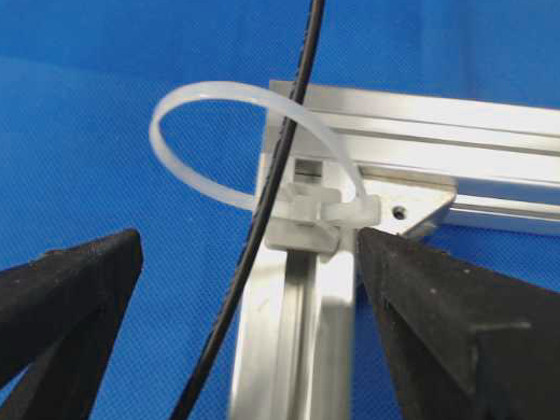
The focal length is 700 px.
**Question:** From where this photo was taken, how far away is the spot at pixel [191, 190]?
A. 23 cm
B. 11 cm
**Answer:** A

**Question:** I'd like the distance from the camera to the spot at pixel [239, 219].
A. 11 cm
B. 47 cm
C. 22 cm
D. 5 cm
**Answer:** C

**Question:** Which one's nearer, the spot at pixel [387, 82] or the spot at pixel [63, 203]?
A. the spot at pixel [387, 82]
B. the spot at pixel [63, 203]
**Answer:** B

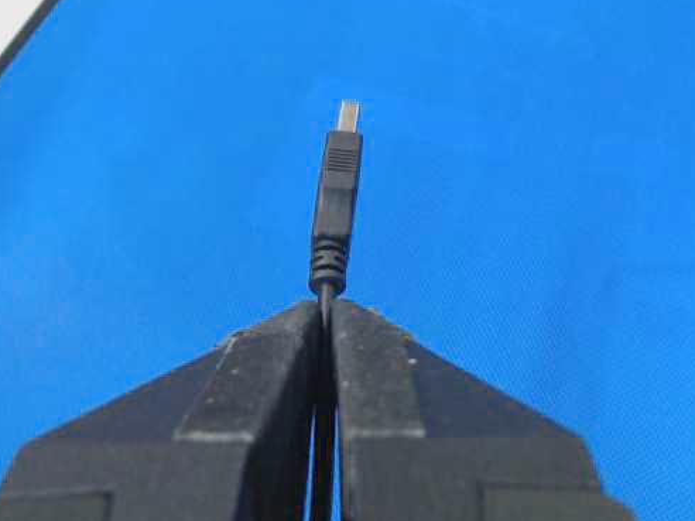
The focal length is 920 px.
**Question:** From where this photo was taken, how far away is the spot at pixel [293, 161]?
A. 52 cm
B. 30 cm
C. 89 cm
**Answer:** B

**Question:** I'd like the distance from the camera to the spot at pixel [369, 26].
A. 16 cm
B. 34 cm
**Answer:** B

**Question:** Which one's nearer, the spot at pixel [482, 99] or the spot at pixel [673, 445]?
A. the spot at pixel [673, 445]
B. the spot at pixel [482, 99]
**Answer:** A

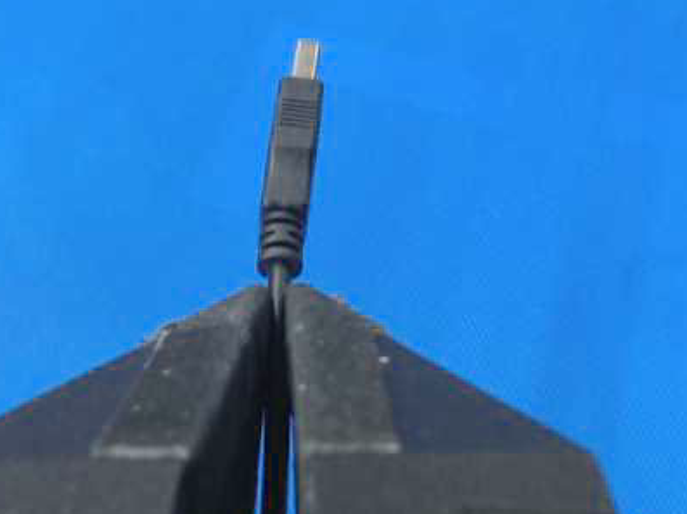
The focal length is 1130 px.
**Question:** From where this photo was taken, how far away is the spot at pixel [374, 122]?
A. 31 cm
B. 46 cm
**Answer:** A

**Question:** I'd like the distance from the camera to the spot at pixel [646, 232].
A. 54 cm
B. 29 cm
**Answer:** B

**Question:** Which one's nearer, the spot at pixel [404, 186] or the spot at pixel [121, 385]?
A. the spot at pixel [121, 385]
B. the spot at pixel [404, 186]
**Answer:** A

